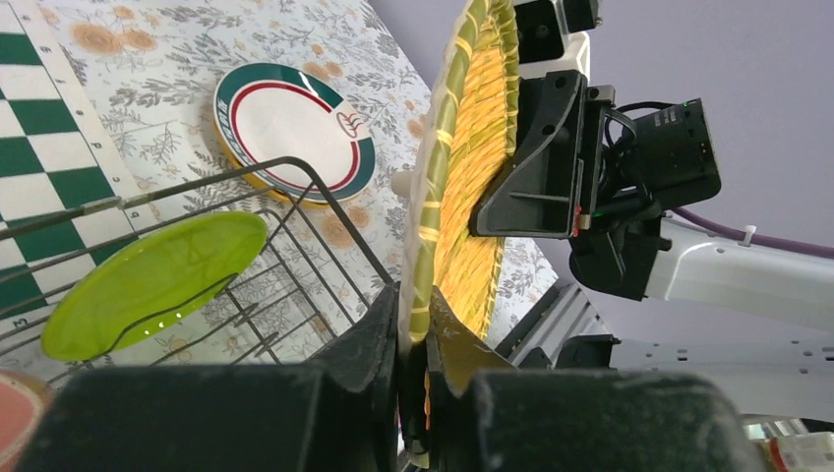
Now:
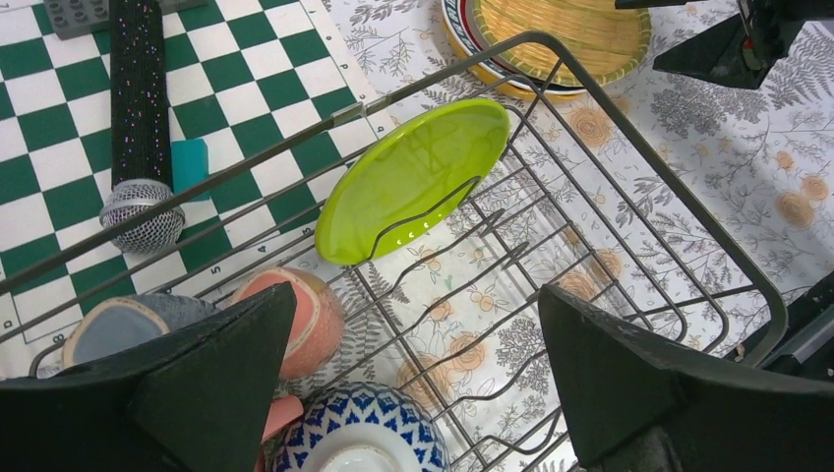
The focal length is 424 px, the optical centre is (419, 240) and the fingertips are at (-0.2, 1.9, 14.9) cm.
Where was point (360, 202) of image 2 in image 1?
[105, 295]
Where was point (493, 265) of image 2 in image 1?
[246, 353]
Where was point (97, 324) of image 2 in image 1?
out of view
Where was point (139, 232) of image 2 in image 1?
out of view
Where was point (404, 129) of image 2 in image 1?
[164, 231]
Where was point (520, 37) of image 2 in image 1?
[281, 160]
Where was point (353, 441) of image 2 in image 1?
out of view
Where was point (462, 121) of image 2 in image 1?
[222, 226]
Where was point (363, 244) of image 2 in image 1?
[102, 338]
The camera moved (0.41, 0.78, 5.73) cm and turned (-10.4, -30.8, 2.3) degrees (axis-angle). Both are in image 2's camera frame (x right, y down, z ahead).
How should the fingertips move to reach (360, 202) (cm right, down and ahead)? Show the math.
Same point in image 1: (105, 295)
Lens distortion: small, but the parallax is too slight for a reliable depth
Depth by eye ≈ 24.4 cm
Right of the camera = (x − centre x) × depth ÷ focal length = (360 − 419) × 24.4 ÷ 424 = -3.4 cm
Down from the camera = (y − centre y) × depth ÷ focal length = (202 − 240) × 24.4 ÷ 424 = -2.2 cm
Offset = (right, down, depth) − fingertips = (-3.4, -2.2, 24.4) − (-0.2, 1.9, 14.9) = (-3.2, -4.1, 9.5) cm
Is that point where the fingertips would close? no
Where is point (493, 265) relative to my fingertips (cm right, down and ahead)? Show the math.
Same point in image 1: (246, 353)
Lens distortion: small
Without the rotation = (246, 353) rotated by (10.4, 30.8, -2.3) degrees = (488, 269)
Shift in x = 488 − 493 = -5 px, too small to triangulate
Depth by eye ≈ 35.1 cm
Right of the camera = (x − centre x) × depth ÷ focal length = (493 − 419) × 35.1 ÷ 424 = 6.1 cm
Down from the camera = (y − centre y) × depth ÷ focal length = (265 − 240) × 35.1 ÷ 424 = 2.1 cm
Offset = (right, down, depth) − fingertips = (6.1, 2.1, 35.1) − (-0.2, 1.9, 14.9) = (6.3, 0.2, 20.2) cm
Is that point where the fingertips would close? no
